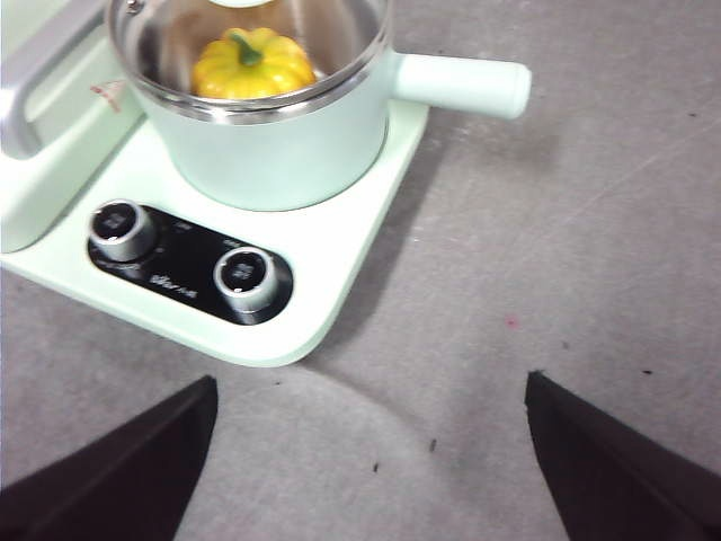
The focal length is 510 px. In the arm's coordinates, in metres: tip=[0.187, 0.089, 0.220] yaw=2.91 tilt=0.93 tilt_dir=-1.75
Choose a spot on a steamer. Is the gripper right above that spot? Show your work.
Steamer: at (283, 148)
Spot straight below the gripper: (391, 506)
Error right in the picture: about -0.054 m
Error up in the picture: about 0.163 m
Picture right, in the arm's axes = (cos(yaw), sin(yaw)) = (cos(2.91), sin(2.91)) = (-0.973, 0.230)
Picture up, in the arm's axes = (-sin(yaw), cos(yaw)) = (-0.230, -0.973)
Move = error right * picture right + error up * picture up = -0.054 * (-0.973, 0.230) + 0.163 * (-0.230, -0.973) = (0.015, -0.171) m
New position = tip + move = (0.187, 0.089) + (0.015, -0.171) = (0.202, -0.082) m
Distance to move = sqrt(0.015^2 + (-0.171)^2) = 0.172 m
Lined up (within 0.02 m)? 0.172 >= 0.02, so no
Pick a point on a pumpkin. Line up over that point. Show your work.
Pumpkin: at (250, 67)
Spot straight below the gripper: (391, 506)
Error right in the picture: about -0.081 m
Error up in the picture: about 0.235 m
Picture right, in the arm's axes = (cos(yaw), sin(yaw)) = (cos(2.91), sin(2.91)) = (-0.973, 0.230)
Picture up, in the arm's axes = (-sin(yaw), cos(yaw)) = (-0.230, -0.973)
Move = error right * picture right + error up * picture up = -0.081 * (-0.973, 0.230) + 0.235 * (-0.230, -0.973) = (0.025, -0.247) m
New position = tip + move = (0.187, 0.089) + (0.025, -0.247) = (0.212, -0.158) m
Distance to move = sqrt(0.025^2 + (-0.247)^2) = 0.248 m
Lined up already (within 0.02 m)? 0.248 >= 0.02, so no
